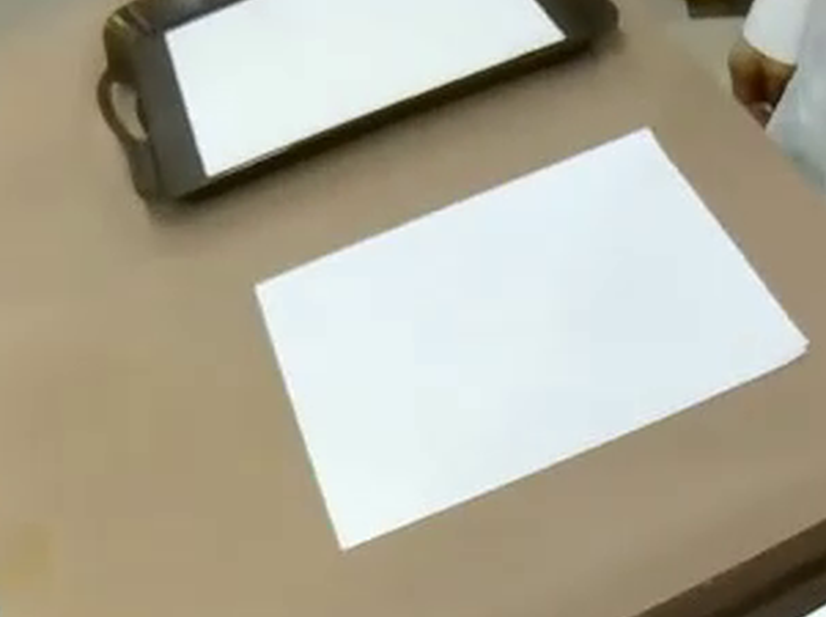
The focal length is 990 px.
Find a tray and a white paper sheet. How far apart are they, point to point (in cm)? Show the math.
Tray: pixel (138, 83), depth: about 78.8 cm
White paper sheet: pixel (566, 308), depth: about 61.4 cm
Gap in the image plane: about 41.2 cm
Depth gap = 78.8 - 61.4 = 17.4 cm
Distance = sqrt(gap in the image plane^2 + depth gap^2) = sqrt(41.2^2 + 17.4^2) = 44.7 cm
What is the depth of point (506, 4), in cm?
78.2
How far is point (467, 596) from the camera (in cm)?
51.9
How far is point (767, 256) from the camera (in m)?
0.619
